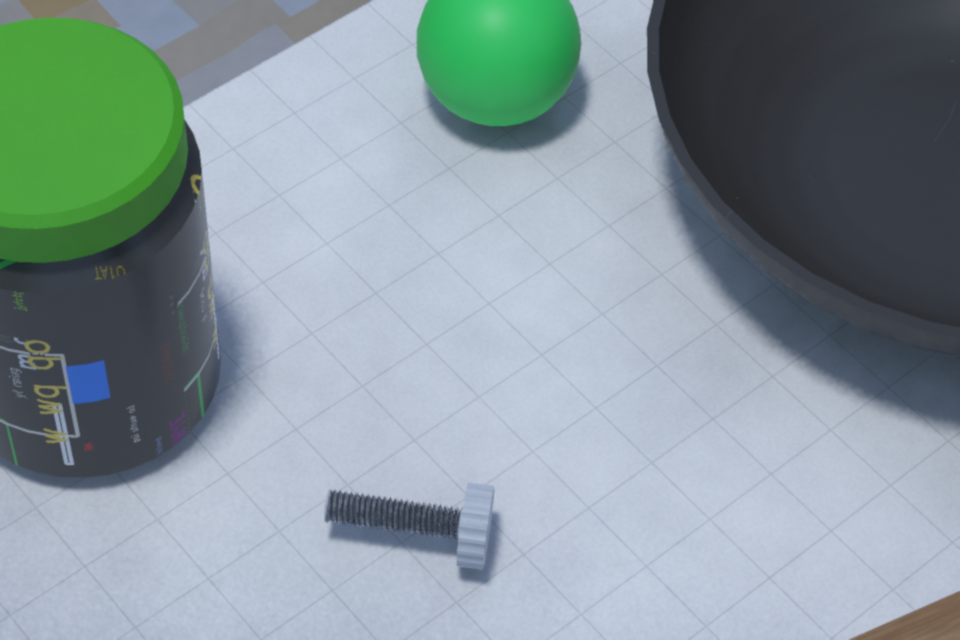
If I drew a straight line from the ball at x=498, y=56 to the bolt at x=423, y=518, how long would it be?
Approx. 0.125 m.
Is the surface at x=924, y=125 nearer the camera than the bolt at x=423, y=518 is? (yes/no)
No.
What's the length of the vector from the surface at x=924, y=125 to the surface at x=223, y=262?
Approx. 0.188 m.
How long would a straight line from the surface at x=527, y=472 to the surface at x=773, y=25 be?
Approx. 0.150 m.
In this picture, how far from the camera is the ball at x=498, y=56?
Approx. 0.561 m.
